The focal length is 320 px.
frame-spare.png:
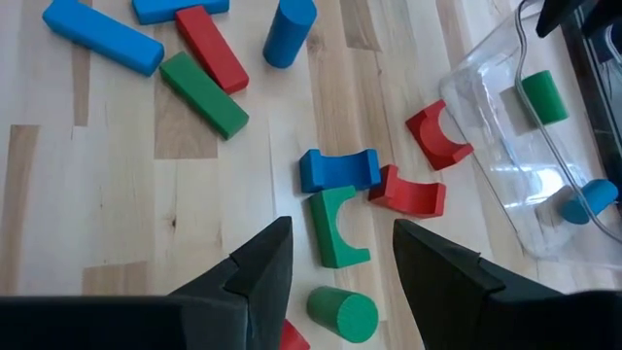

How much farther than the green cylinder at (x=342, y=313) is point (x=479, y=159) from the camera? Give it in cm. 15.0
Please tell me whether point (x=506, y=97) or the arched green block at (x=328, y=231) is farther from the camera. point (x=506, y=97)
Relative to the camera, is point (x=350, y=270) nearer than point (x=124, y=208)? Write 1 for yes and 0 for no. 0
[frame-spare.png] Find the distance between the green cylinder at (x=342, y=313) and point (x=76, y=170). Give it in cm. 20.5
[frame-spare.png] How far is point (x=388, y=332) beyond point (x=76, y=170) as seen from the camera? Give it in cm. 4.9
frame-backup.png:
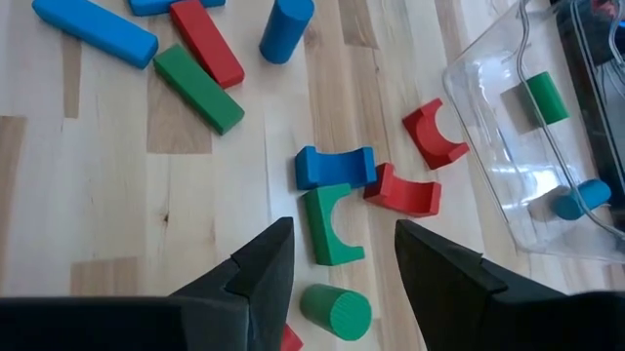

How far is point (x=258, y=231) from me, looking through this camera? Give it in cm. 24.8
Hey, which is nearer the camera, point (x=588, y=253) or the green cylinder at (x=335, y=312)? green cylinder at (x=335, y=312)
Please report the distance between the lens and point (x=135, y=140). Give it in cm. 23.1
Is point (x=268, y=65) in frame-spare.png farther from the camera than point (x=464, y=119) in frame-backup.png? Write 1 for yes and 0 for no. 0
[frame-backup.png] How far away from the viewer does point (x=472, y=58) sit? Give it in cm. 38.0
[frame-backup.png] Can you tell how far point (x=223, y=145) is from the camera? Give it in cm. 25.3
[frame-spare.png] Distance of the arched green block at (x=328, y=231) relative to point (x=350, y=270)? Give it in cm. 4.8
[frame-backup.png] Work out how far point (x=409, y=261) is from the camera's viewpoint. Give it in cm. 9.1
